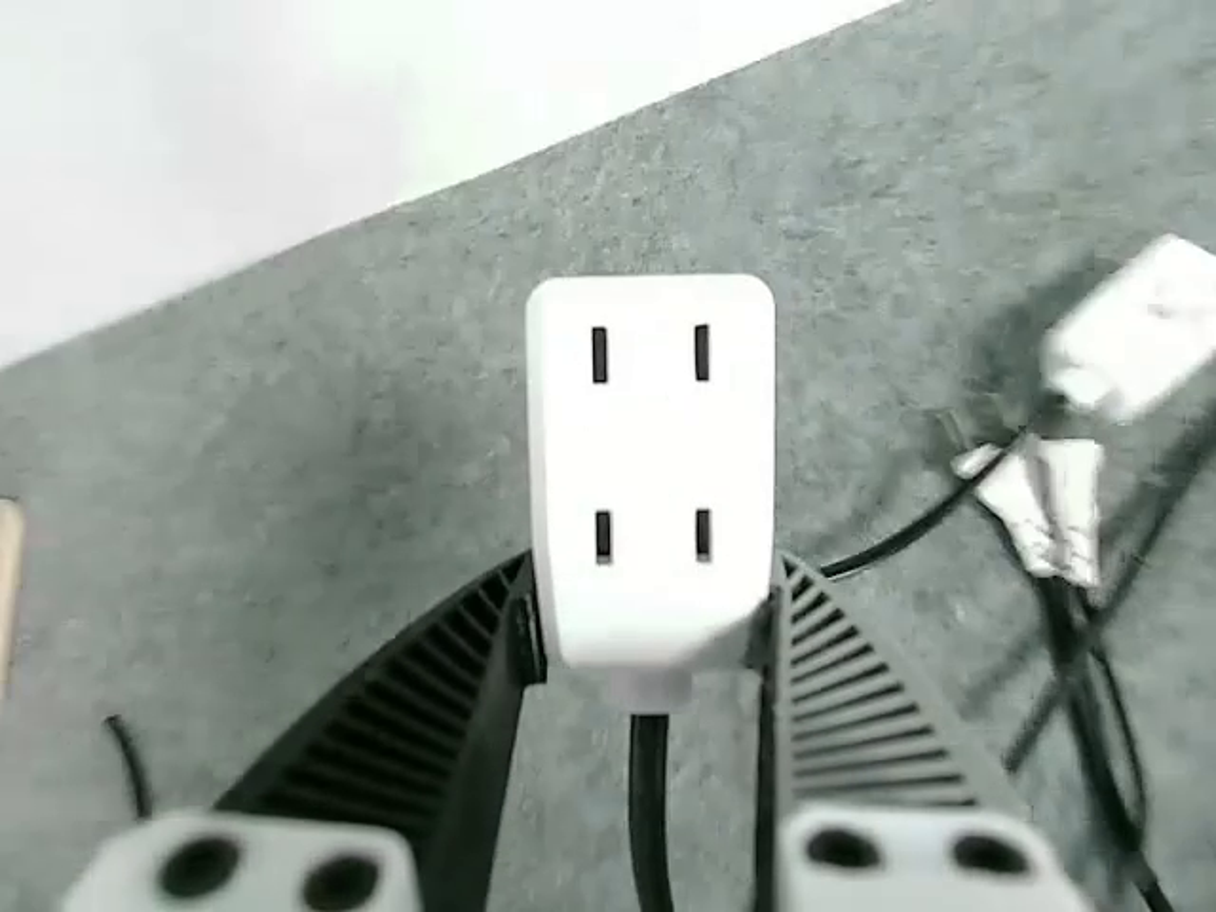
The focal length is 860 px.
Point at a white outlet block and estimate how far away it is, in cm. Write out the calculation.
Pixel: (650, 496)
Endpoints: (649, 276), (649, 673)
Size in pixels = 673 - 276 = 397 px
Real size ≈ 5.3 cm
Distance from the camera = focal length * real size / size in pixels = 860 * 5.3 / 397 = 11.5 cm
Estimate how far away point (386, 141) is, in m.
0.33
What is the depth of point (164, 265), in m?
0.38
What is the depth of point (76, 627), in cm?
36.0
